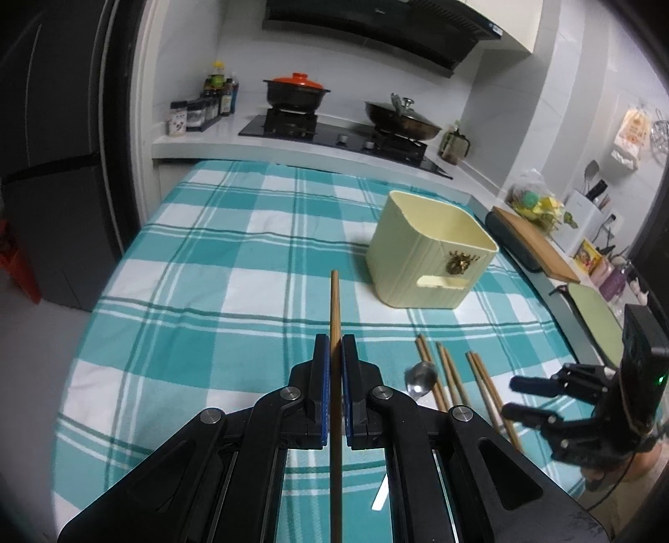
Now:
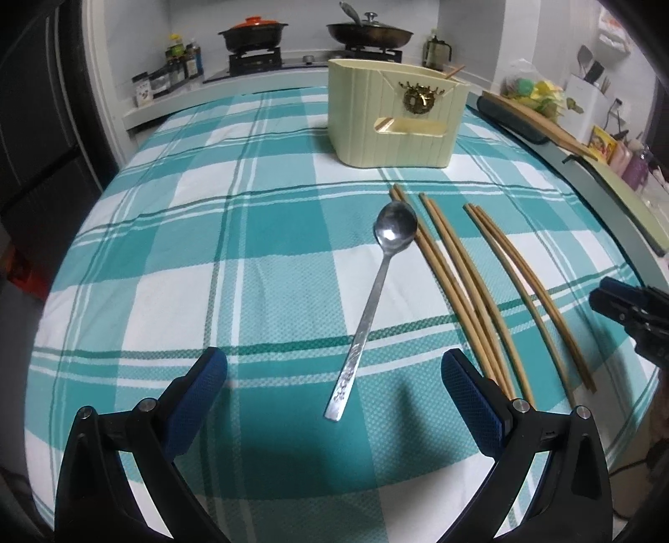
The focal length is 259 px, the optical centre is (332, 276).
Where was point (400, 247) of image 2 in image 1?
[422, 395]
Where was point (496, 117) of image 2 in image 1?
[500, 237]
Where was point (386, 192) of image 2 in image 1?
[412, 339]
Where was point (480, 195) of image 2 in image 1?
[478, 339]
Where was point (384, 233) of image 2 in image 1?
[413, 387]
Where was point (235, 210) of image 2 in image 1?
[295, 341]
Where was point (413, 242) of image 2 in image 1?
[430, 391]
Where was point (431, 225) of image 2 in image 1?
[442, 372]
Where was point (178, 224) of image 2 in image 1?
[238, 340]
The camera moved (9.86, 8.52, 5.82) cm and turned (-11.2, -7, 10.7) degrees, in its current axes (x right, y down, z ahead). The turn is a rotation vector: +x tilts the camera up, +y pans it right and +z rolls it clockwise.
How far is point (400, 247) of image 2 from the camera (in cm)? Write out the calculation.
Match in image 1: (422, 395)
Lens distortion: too large to triangulate
Depth by eye ≈ 20.7 cm
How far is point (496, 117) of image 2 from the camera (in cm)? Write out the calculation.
Match in image 1: (500, 237)
Lens distortion: too large to triangulate
Depth by eye ≈ 47.1 cm
